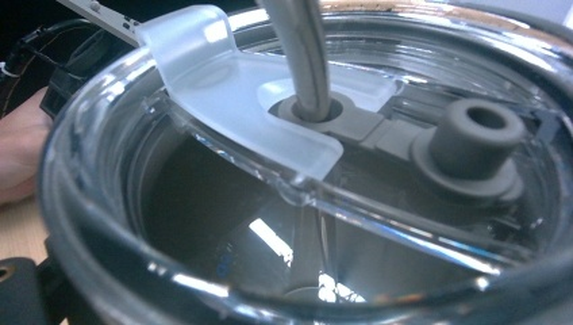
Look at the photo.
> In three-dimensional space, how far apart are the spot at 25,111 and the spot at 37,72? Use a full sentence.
As the crow flies, the spot at 25,111 to the spot at 37,72 is 35 mm.
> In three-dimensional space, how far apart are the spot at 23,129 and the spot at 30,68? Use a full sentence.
As the crow flies, the spot at 23,129 to the spot at 30,68 is 53 mm.
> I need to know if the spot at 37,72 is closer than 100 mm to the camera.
No
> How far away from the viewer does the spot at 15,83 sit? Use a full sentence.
In camera coordinates, the spot at 15,83 has a depth of 229 mm.
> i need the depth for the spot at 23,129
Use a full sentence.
From the viewpoint of this photo, the spot at 23,129 is 208 mm away.
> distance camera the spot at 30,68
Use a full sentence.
The camera is separated from the spot at 30,68 by 225 mm.
